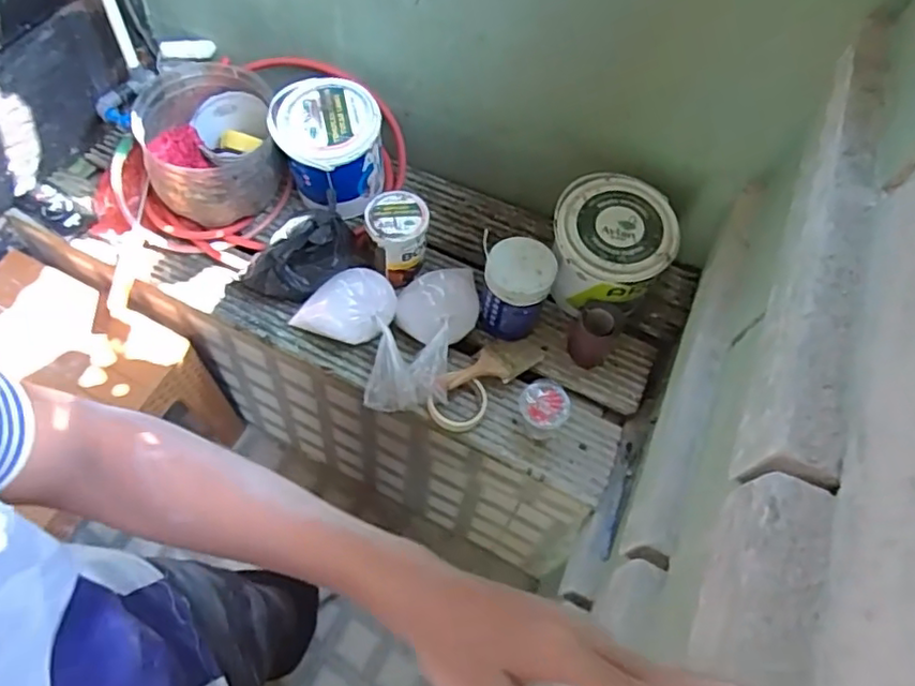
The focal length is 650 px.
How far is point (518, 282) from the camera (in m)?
1.043
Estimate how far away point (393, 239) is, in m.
1.103
